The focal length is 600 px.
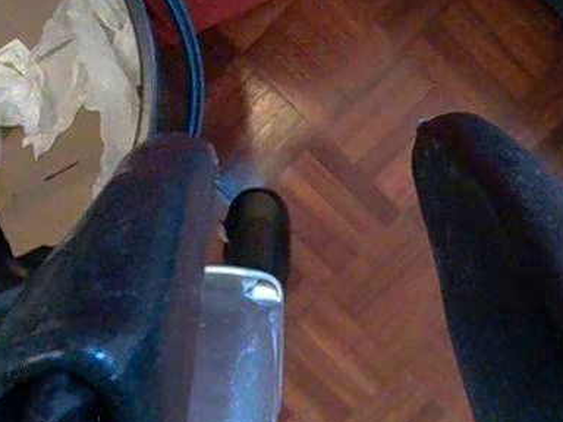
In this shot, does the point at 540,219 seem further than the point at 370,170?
No

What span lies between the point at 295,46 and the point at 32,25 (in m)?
0.25

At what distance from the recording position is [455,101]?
2.016 ft

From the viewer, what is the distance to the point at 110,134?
1.482ft

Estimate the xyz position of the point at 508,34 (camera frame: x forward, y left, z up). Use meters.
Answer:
(0.602, -0.237, 0.185)

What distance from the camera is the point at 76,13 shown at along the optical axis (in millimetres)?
460

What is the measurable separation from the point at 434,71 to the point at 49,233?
0.41 meters

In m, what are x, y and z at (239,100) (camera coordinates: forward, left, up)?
(0.621, 0.044, 0.117)

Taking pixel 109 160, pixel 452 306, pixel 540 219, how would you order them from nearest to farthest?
pixel 540 219
pixel 452 306
pixel 109 160

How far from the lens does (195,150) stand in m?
0.09

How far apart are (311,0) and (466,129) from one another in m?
0.56

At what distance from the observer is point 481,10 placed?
0.60 meters

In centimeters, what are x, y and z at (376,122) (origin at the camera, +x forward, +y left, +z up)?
(62.1, -10.0, 9.4)

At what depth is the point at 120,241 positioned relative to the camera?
0.212 feet

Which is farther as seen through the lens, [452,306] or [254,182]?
[254,182]

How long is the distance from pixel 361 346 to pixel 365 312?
0.124 feet

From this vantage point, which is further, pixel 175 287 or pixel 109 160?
pixel 109 160

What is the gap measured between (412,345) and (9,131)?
0.46 meters

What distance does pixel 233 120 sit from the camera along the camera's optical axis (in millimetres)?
625

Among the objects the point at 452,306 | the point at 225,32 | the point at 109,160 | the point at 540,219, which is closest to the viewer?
the point at 540,219

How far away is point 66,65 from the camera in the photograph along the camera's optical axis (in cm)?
49.5

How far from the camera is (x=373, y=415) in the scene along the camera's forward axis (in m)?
0.66

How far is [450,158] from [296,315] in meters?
0.58
